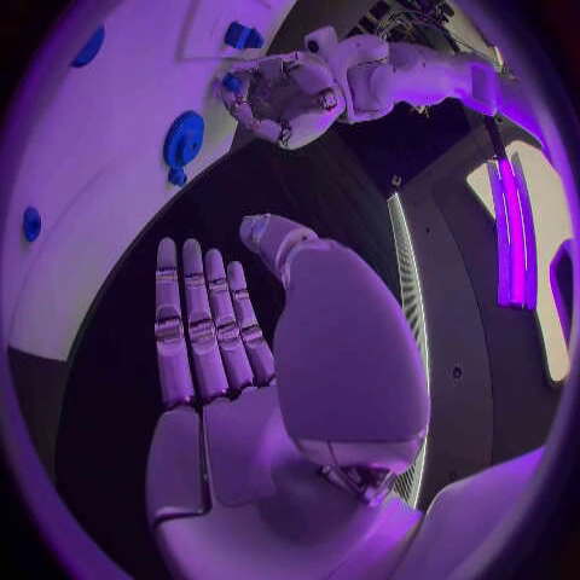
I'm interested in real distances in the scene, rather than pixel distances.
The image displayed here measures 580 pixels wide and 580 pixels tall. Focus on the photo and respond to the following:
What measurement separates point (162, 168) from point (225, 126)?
0.130m

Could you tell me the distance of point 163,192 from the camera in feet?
0.547

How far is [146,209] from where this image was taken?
15.0 centimetres

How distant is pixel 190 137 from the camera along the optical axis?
13.2cm

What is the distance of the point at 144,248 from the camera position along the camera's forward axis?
164mm

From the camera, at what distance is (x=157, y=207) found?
17.0 centimetres

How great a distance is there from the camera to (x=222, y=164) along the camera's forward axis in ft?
0.910

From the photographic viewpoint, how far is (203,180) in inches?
9.51

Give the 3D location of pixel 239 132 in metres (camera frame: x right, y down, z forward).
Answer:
(-0.092, -0.260, 0.268)

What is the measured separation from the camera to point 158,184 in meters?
0.148

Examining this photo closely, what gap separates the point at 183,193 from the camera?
211 millimetres

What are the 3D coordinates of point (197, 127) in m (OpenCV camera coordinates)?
(-0.099, -0.149, 0.134)

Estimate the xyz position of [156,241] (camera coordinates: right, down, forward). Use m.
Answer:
(-0.173, -0.053, 0.176)
